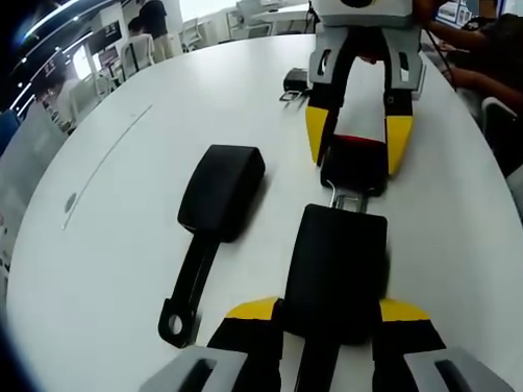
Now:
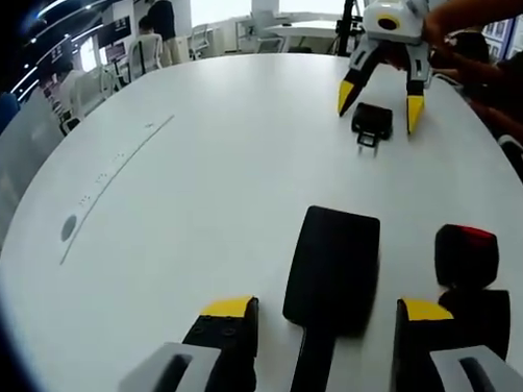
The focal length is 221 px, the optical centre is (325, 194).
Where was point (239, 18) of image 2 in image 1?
[229, 8]
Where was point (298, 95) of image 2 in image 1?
[254, 71]
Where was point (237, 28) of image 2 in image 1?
[228, 19]
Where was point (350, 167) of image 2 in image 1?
[275, 118]
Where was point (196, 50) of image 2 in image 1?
[189, 44]
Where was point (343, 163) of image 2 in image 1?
[270, 116]
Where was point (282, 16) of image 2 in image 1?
[271, 2]
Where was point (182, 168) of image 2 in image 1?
[154, 139]
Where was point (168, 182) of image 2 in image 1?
[143, 150]
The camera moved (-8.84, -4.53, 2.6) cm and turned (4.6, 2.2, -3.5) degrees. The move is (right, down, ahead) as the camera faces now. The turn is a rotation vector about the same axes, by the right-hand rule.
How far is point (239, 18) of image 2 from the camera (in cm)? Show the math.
Same point in image 1: (229, 8)
Lens distortion: too large to triangulate
Estimated depth: about 285.9 cm
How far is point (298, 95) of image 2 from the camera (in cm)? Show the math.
Same point in image 1: (254, 71)
Lens distortion: too large to triangulate
Estimated depth: about 34.0 cm
